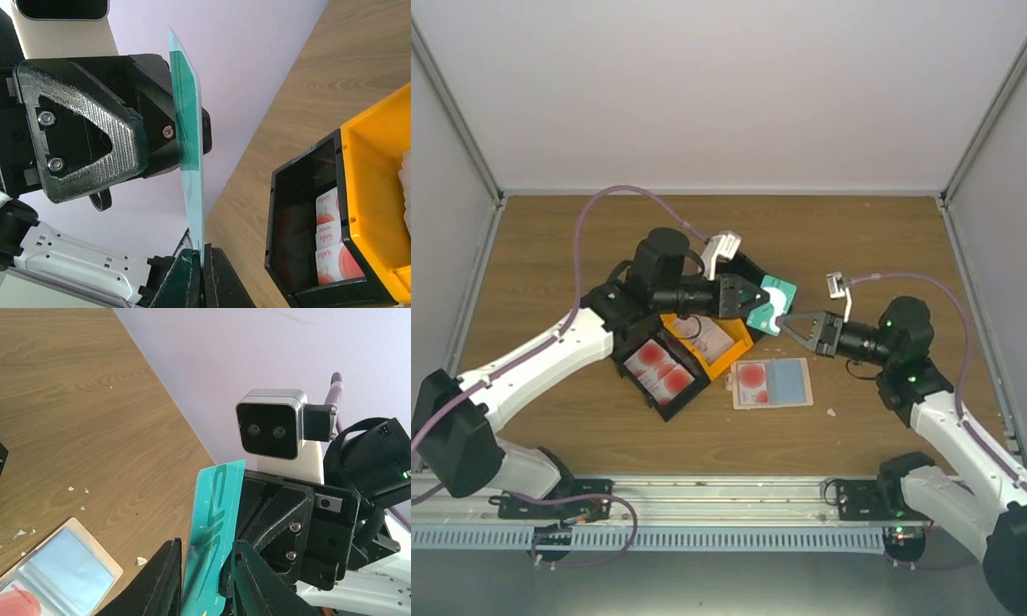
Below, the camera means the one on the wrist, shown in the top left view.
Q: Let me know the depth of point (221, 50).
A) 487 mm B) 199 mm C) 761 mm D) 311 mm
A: C)
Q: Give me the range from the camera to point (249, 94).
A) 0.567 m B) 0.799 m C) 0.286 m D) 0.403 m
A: B)
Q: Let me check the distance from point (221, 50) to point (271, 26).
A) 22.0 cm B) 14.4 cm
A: B)
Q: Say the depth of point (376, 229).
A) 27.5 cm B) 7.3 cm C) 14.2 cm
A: A)
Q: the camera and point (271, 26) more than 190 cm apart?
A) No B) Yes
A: A)
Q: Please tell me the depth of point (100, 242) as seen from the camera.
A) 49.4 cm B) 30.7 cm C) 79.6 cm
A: C)
